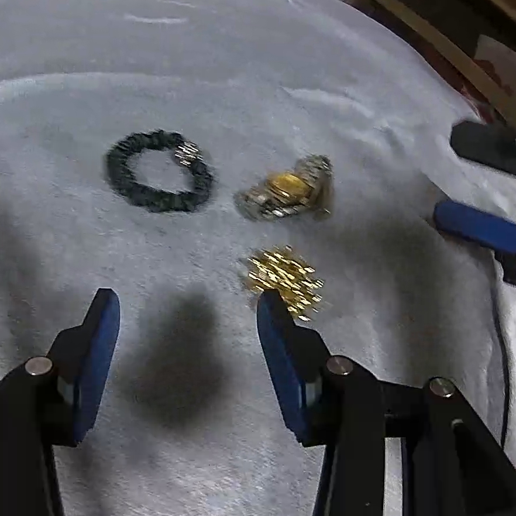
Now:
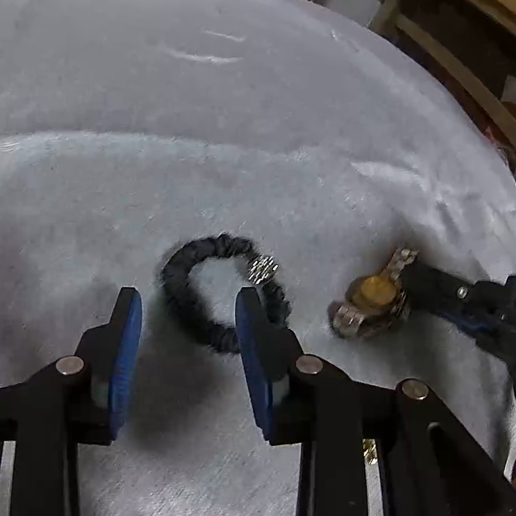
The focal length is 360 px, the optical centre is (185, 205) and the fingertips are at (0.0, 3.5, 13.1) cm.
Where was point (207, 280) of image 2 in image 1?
[144, 163]
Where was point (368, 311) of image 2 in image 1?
[274, 197]
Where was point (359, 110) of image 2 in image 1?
[302, 54]
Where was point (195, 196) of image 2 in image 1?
[140, 111]
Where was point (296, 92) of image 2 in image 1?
[241, 41]
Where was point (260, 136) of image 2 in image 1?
[200, 71]
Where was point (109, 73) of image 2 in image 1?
[78, 35]
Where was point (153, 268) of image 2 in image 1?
[101, 157]
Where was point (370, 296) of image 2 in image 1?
[279, 186]
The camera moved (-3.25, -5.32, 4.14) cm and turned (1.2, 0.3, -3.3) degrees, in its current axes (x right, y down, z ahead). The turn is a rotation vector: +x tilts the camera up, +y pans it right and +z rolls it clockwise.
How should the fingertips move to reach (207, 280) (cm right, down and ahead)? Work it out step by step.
In image 1: (144, 163)
Lens distortion: small
Corrected for the turn = (144, 163) rotated by (-1.2, -0.3, 3.3) degrees = (144, 168)
Disparity in y = 168 - 280 = -112 px
Pixels from centre = 168 - 205 = -37 px
Depth = (focal length * move down - pixels from centre * move ahead) / disparity = (360 * (-5.32) - (-37) * 4.14) / (-112) = (-1915.2 - (-153.18)) / (-112) = -1762.02 / (-112) = 15.7 cm
Right of the camera = (x - centre x) * depth / focal length = (207 - 185) * 15.7 / 360 = 1.0 cm
Down from the camera = (y - centre y) * depth / focal length = (280 - 205) * 15.7 / 360 = 3.3 cm
Offset = (right, down, depth) - fingertips = (1.0, 3.3, 15.7) - (0.0, 3.5, 13.1) = (1.0, -0.2, 2.6) cm
If I closed now, would that point be between the fingertips? no
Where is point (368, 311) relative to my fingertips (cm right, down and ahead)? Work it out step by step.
In image 1: (274, 197)
Lens distortion: too large to triangulate
Estimated depth ~ 15.5 cm
Right of the camera ~ 9.0 cm
Down from the camera ~ 5.2 cm
Offset = (right, down, depth) - fingertips = (9.0, 5.2, 15.5) - (0.0, 3.5, 13.1) = (9.0, 1.7, 2.4) cm
If I closed now, would that point be between the fingertips? no
